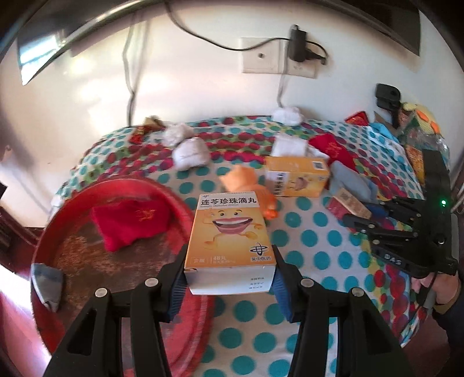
**For the red cloth at (124, 221) to be kept by the crop, which half of the frame should be trimmed off, right or left?
A: right B: left**
A

**If you covered the half of the photo that does show the red cloth at (124, 221), which half would stay visible, right or left?
A: left B: right**
B

